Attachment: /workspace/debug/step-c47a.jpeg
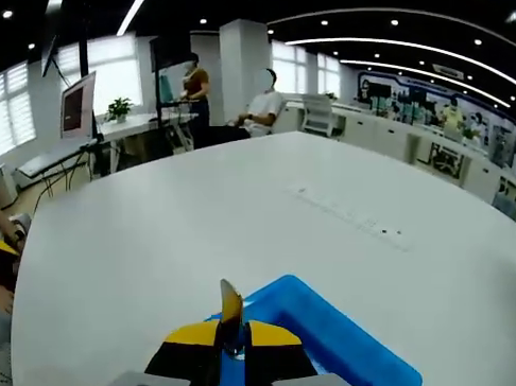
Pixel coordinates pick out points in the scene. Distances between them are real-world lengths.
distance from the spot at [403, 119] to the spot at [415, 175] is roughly 4300 mm
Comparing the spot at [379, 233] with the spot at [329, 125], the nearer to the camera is the spot at [379, 233].
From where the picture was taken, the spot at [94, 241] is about 306 mm away.
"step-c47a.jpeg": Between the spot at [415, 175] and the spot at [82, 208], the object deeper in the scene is the spot at [415, 175].
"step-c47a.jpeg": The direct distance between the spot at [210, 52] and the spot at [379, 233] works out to 4403 mm.
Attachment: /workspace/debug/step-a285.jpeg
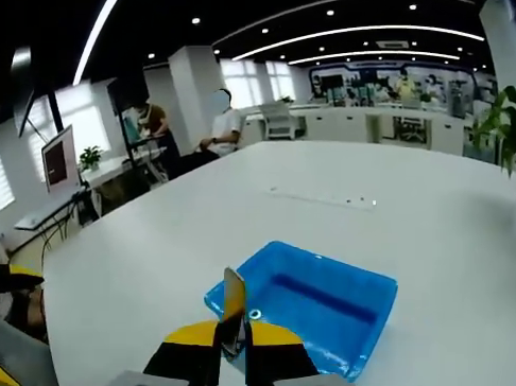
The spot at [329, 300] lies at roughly 229 mm from the camera.
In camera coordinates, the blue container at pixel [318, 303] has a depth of 233 mm.
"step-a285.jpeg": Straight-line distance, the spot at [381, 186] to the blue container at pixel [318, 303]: 371 mm.
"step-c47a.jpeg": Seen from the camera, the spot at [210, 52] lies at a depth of 3610 mm.
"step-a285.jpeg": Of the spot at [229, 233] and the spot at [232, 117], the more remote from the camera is the spot at [232, 117].
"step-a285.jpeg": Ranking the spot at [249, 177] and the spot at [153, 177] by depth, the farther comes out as the spot at [153, 177].
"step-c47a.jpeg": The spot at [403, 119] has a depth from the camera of 3765 mm.
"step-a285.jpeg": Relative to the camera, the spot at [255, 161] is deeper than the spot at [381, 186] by 357 mm.
